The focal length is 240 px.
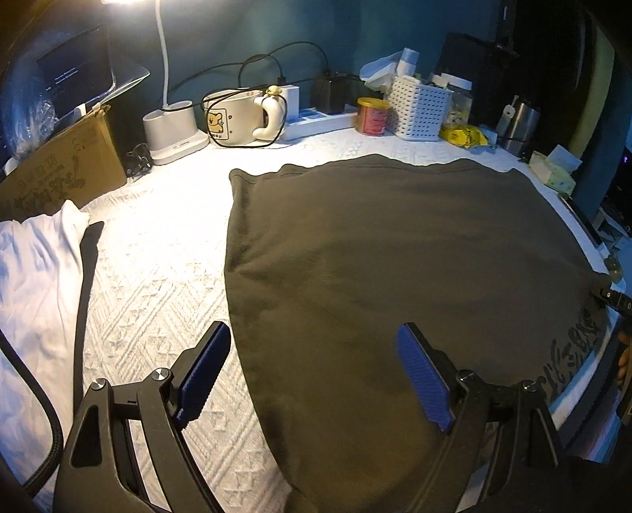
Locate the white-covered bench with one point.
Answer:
(158, 253)

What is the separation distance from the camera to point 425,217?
23.1 cm

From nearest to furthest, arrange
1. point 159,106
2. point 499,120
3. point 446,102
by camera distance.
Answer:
1. point 159,106
2. point 446,102
3. point 499,120

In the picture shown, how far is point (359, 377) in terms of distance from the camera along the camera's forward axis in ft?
0.423

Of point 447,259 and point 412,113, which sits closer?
point 447,259

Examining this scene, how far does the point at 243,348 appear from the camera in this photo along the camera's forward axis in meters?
0.146

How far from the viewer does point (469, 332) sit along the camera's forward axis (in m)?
0.149

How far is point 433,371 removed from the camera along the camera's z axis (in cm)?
7.4

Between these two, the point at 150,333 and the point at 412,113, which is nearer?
the point at 150,333

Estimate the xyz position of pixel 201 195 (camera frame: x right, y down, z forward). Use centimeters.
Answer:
(-12.9, -7.5, 24.8)

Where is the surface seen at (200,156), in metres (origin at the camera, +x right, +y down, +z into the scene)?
(-0.170, -0.156, 0.309)

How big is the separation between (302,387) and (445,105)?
484 mm

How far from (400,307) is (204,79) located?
0.444 meters

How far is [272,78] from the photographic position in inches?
12.37

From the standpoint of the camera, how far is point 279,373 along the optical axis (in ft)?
0.435

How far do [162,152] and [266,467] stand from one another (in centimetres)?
41.1

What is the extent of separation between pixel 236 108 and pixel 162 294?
274 mm

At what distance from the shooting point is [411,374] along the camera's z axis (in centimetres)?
9.1
